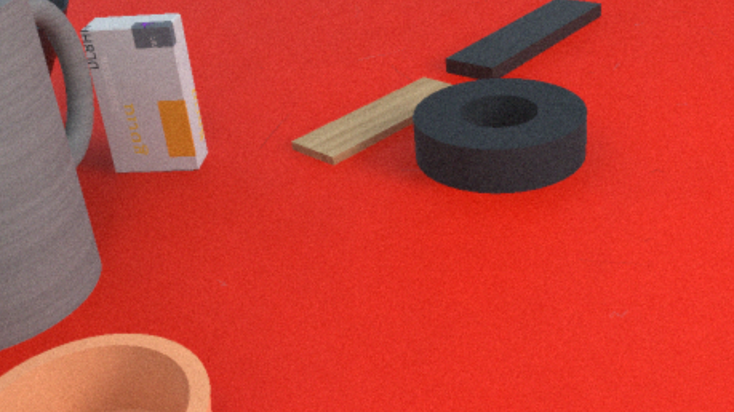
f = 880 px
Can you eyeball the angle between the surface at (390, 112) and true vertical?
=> About 90 degrees
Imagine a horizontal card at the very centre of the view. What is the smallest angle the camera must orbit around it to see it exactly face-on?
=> About 60 degrees
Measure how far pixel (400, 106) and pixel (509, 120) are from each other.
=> About 2.2 inches
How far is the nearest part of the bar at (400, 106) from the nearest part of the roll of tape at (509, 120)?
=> About 0.6 inches
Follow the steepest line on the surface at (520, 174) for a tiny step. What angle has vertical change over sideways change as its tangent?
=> About 90 degrees
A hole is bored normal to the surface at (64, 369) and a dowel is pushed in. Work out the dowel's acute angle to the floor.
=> About 7 degrees
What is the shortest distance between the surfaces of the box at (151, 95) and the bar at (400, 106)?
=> About 1.5 inches
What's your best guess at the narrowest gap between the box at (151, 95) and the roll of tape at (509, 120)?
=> About 3.6 inches
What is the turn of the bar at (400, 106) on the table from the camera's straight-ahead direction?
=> About 48 degrees
